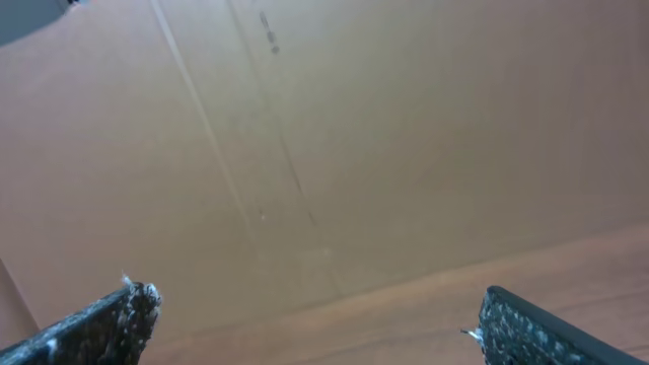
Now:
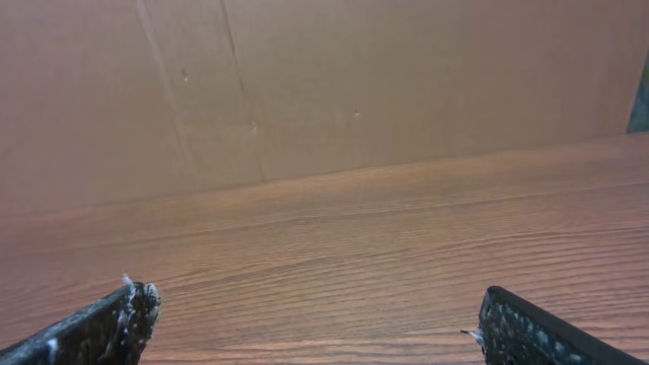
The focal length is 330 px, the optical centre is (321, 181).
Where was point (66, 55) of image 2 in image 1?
[170, 213]
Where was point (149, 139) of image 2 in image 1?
[236, 271]
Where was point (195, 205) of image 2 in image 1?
[281, 329]
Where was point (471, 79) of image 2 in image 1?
[520, 176]
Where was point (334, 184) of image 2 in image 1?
[407, 294]
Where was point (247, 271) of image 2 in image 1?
out of view
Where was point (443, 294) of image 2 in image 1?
out of view
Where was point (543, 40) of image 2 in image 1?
[583, 130]
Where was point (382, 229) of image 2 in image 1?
[467, 348]
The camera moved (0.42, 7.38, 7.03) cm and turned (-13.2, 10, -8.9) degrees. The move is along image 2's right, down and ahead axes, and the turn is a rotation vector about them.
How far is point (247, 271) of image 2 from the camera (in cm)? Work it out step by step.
In image 1: out of view, so can't triangulate
Depth ≈ 41.5 cm
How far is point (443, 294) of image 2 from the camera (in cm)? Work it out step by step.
In image 1: out of view, so can't triangulate
Depth ≈ 32.9 cm
